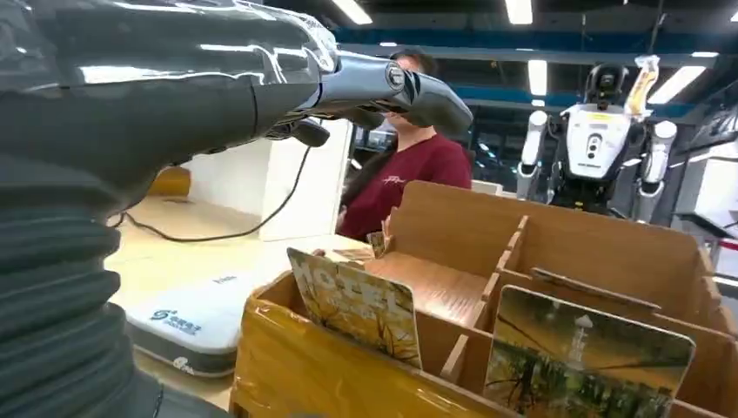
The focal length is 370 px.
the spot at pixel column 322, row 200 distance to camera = 70 cm
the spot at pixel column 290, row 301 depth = 20 cm
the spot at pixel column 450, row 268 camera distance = 28 cm
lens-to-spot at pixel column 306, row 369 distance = 16 cm
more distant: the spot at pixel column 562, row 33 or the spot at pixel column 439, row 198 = the spot at pixel column 562, row 33
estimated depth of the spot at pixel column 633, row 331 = 11 cm
